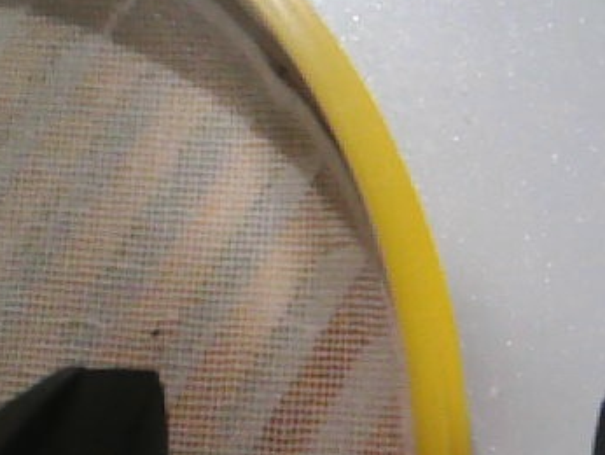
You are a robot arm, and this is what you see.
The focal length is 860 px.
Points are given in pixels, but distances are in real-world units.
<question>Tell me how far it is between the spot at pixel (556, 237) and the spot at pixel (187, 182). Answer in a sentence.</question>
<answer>The distance from the spot at pixel (556, 237) to the spot at pixel (187, 182) is 7.7 centimeters.</answer>
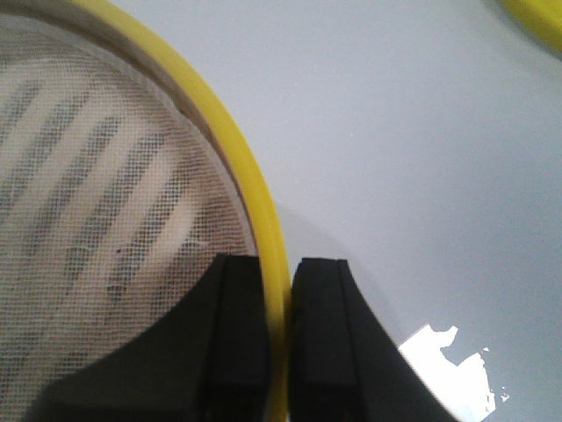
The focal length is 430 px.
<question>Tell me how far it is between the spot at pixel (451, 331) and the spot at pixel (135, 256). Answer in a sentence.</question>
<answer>The distance from the spot at pixel (451, 331) to the spot at pixel (135, 256) is 16.8 centimeters.</answer>
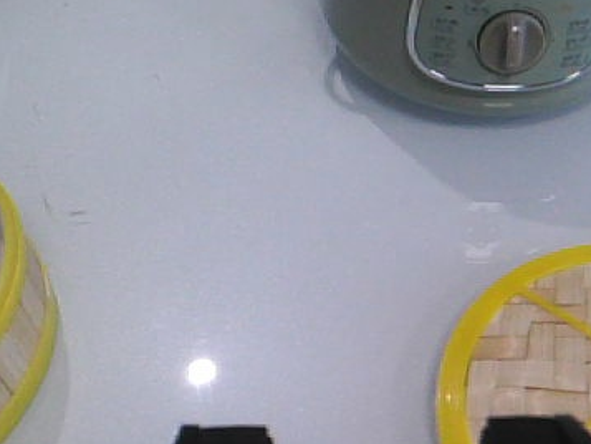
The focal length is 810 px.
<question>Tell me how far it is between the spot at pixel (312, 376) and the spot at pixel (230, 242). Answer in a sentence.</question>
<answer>The distance from the spot at pixel (312, 376) to the spot at pixel (230, 242) is 10.8 centimeters.</answer>
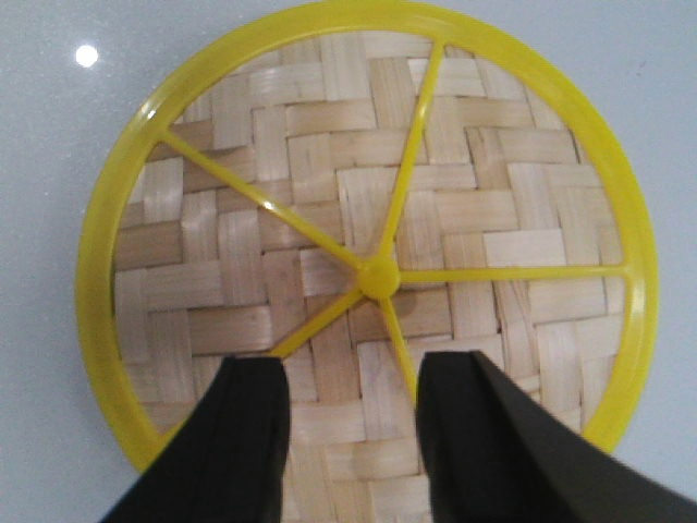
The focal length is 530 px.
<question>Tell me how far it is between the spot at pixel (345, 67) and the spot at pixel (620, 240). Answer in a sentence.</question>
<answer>The distance from the spot at pixel (345, 67) to the spot at pixel (620, 240) is 12.3 centimeters.</answer>
